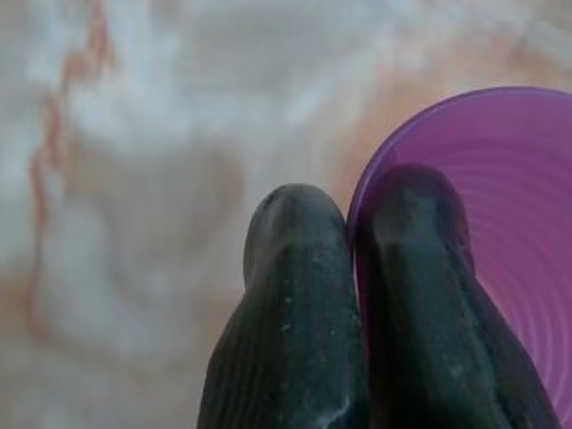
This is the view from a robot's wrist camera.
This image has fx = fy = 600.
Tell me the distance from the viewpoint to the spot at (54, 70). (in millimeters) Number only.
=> 247
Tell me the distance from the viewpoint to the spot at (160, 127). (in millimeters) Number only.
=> 238
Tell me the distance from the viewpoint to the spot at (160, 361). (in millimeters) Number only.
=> 176
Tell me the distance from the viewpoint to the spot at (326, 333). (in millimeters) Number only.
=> 63
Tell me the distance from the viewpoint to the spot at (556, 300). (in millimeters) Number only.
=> 128
